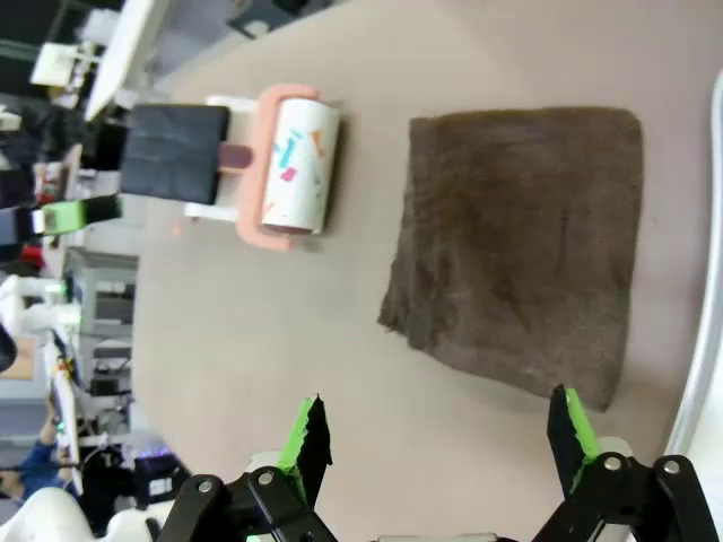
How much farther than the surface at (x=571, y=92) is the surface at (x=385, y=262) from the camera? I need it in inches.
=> 3.5 inches
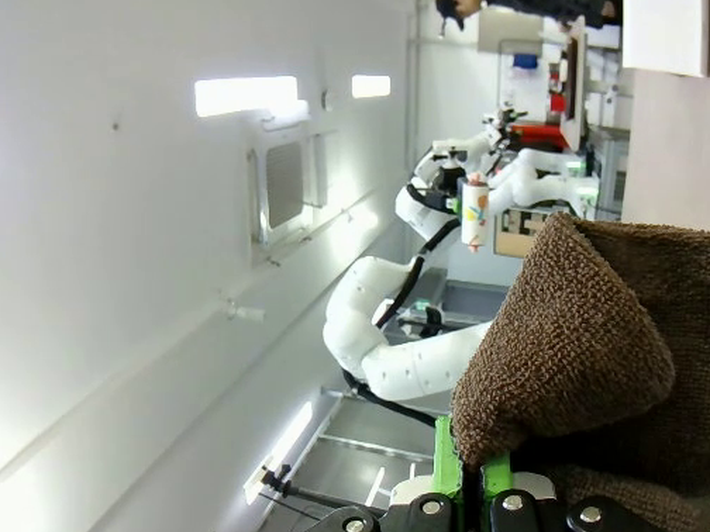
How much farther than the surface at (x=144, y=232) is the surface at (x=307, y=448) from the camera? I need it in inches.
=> 66.7 inches
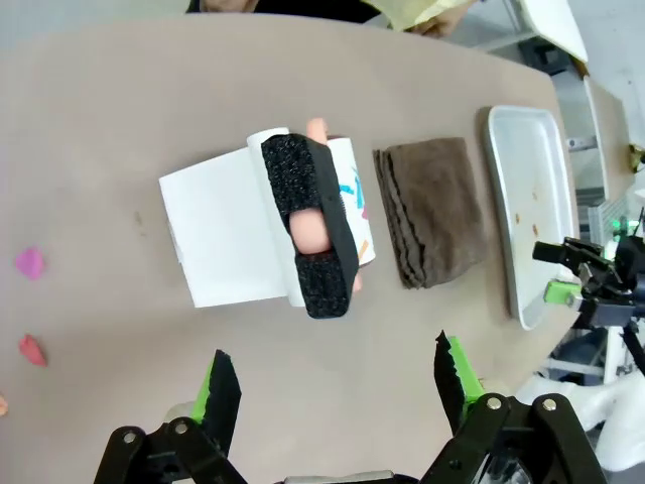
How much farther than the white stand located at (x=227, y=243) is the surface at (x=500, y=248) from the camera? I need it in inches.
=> 10.7 inches
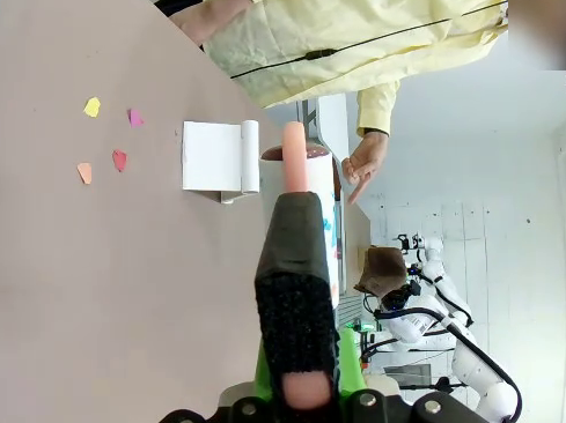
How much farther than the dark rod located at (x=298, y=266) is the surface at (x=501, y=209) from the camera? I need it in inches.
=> 136.2 inches
